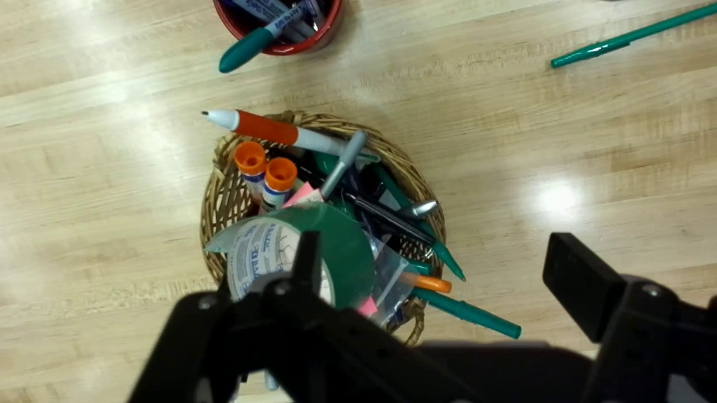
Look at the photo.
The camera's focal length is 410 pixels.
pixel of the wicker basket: (405, 168)
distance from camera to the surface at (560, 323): 42.4 cm
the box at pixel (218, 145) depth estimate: not in this picture
